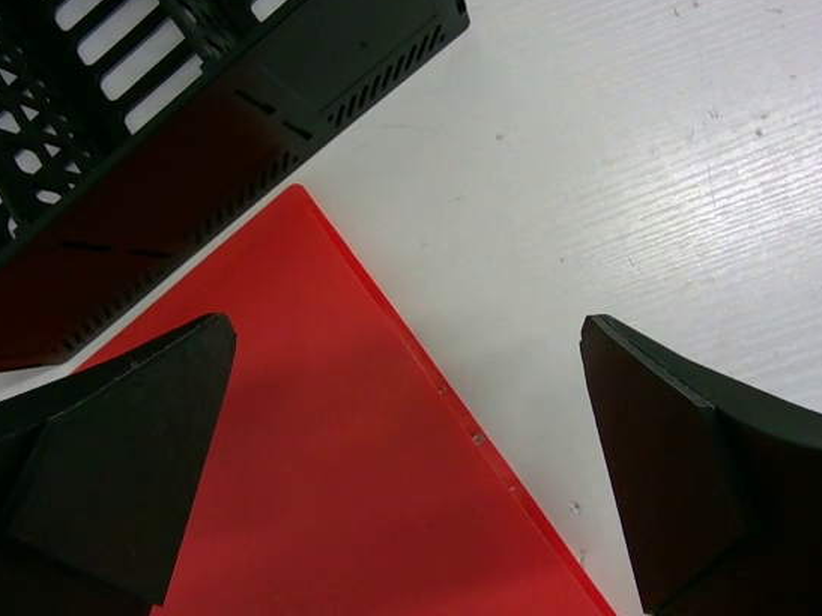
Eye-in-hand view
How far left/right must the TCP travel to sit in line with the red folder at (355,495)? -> Left 2.4 centimetres.
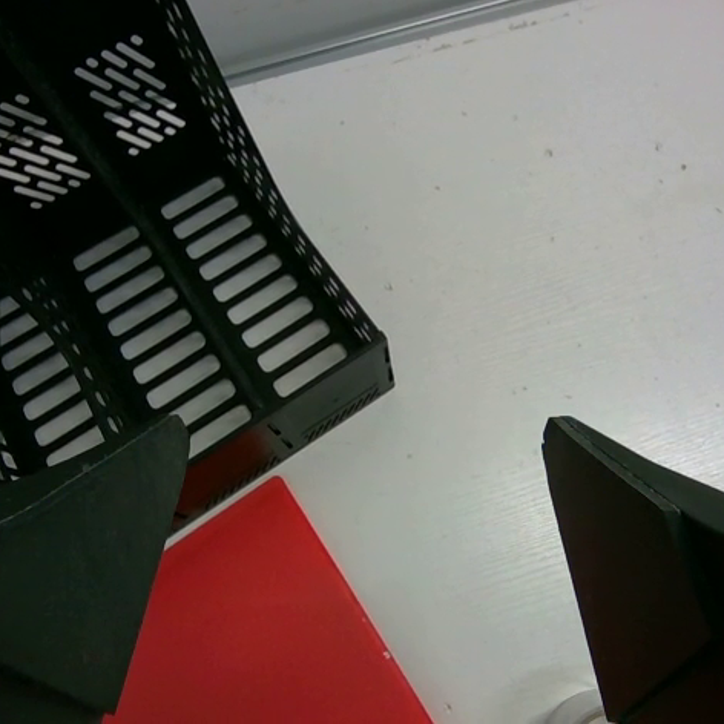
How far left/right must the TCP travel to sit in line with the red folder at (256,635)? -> Left 7.4 centimetres.
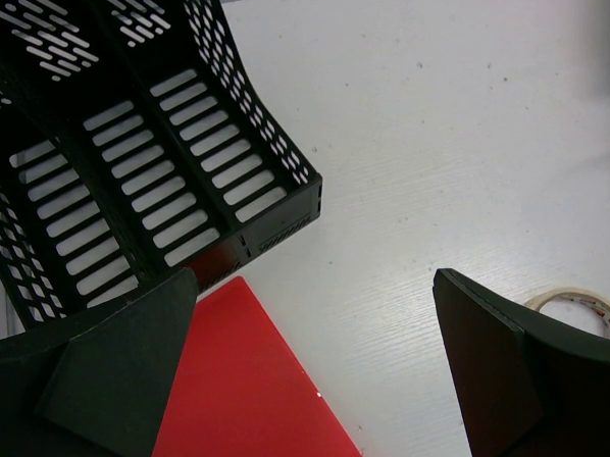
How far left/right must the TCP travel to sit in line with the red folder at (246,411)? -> Left 6.6 centimetres.
